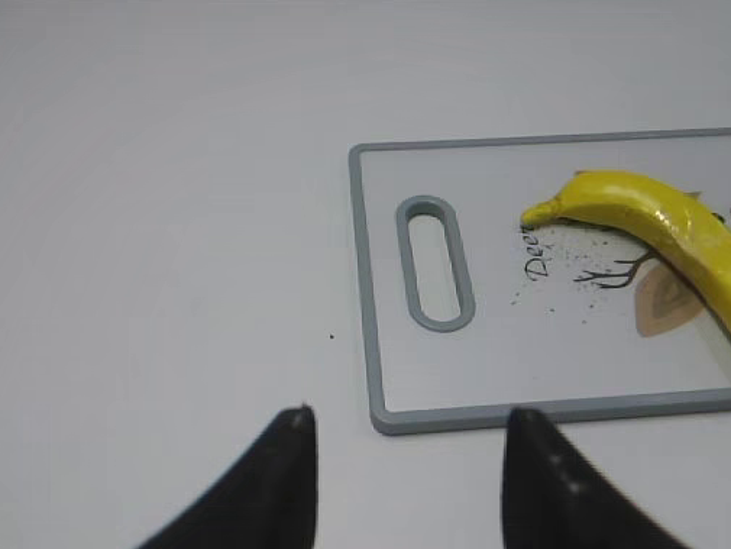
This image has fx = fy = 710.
Prompt: So how far away from us is the surface at (527, 480) in this picture? Use millimeters. Leave out the unit.
Response: 99

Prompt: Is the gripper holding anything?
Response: No, it's empty.

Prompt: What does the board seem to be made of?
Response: It seems to be made of plastic.

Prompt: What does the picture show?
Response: A yellow banana lies on a white, grey-edged board with a deer design, on a pale surface, with two dark gripper fingers at the bottom.

Prompt: depth from camera for the cutting board at (408, 416)
Use millimeters. Leave out the unit.
Response: 380

Prompt: Estimate the true distance between the cutting board at (408, 416) and the surface at (297, 485). Use millimeters. Leave out the unit.
Response: 285

